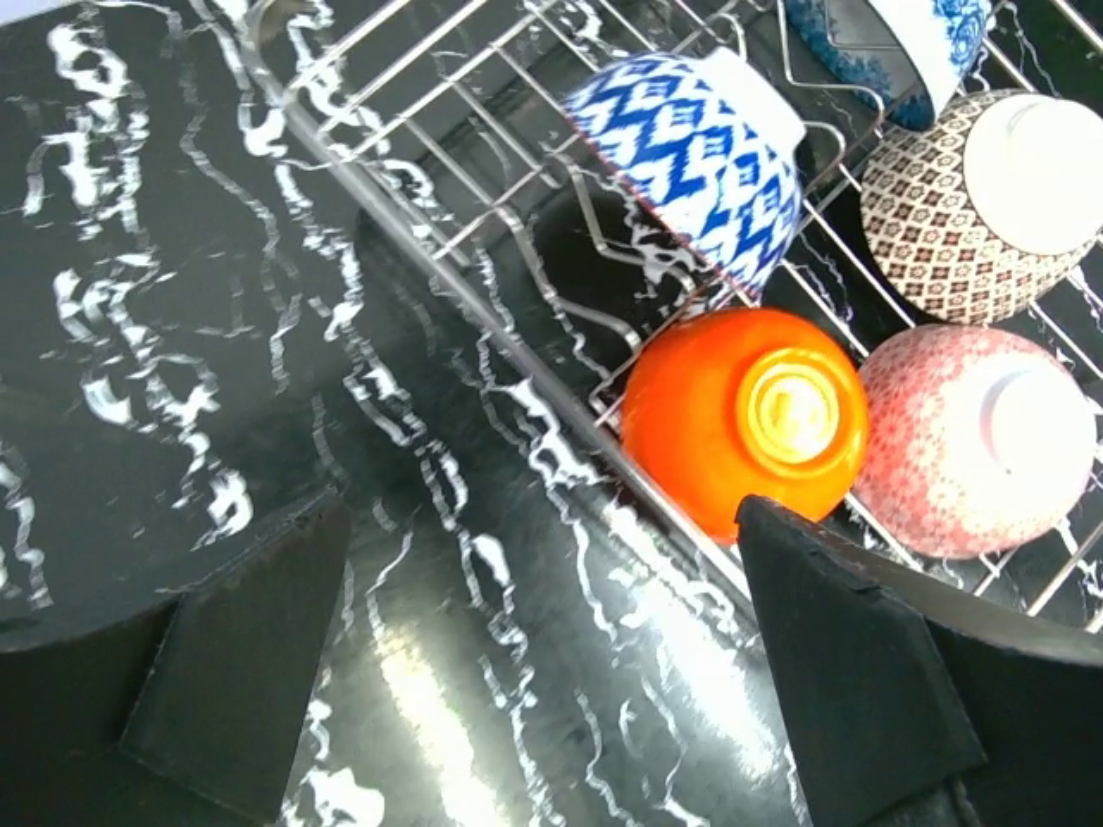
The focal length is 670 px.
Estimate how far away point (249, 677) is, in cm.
9.8
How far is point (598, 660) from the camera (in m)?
0.328
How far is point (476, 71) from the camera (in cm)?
35.4
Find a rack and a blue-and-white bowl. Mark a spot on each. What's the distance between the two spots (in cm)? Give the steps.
Rack: pixel (545, 47), depth ≈ 36.1 cm
Blue-and-white bowl: pixel (702, 138), depth ≈ 23.2 cm
Difference in the image plane ≈ 11.8 cm
Depth difference = 36.1 - 23.2 = 12.9 cm
Total distance = √(difference in the image plane² + depth difference²) = √(11.8² + 12.9²) = 17.5 cm
